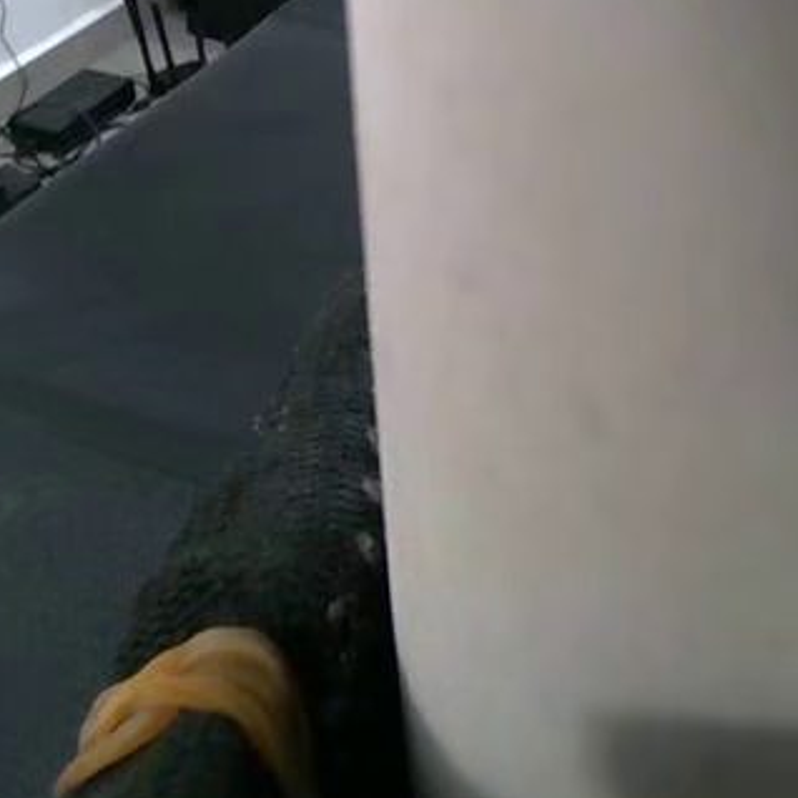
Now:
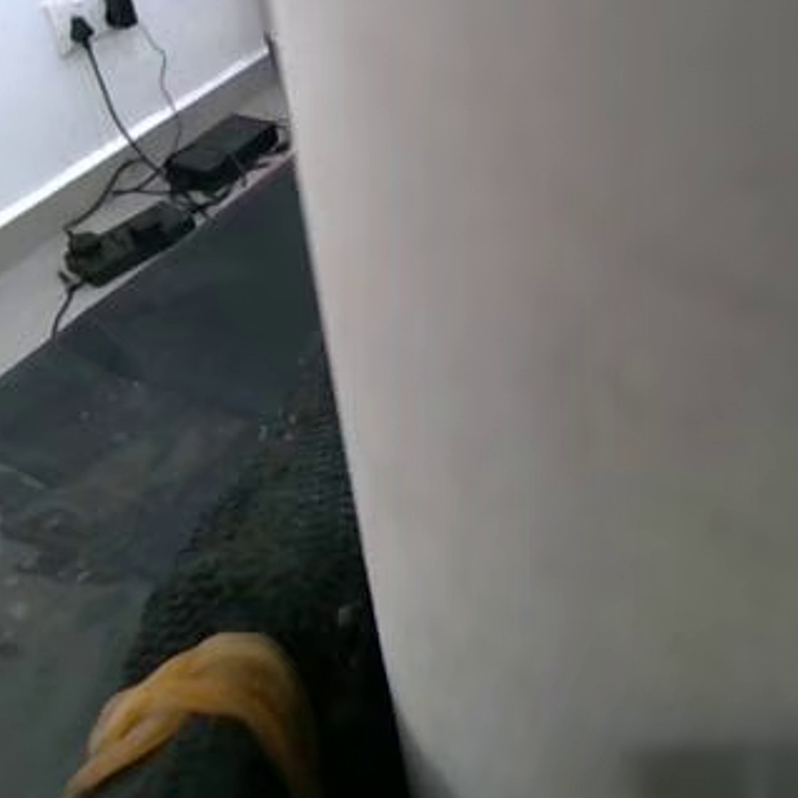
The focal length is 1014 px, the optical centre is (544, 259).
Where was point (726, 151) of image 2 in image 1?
out of view
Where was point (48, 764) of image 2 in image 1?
out of view
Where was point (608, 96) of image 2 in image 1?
out of view
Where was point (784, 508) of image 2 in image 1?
out of view
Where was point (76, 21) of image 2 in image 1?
out of view
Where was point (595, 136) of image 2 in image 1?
out of view
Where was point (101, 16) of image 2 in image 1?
out of view
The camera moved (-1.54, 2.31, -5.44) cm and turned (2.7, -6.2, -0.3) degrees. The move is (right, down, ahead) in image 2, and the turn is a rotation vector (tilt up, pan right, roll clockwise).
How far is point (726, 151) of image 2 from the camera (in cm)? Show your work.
Same point in image 1: out of view, so can't triangulate
Estimated depth ≈ 5.4 cm
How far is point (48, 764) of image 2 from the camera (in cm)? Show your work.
Same point in image 1: out of view, so can't triangulate
Estimated depth ≈ 27.5 cm
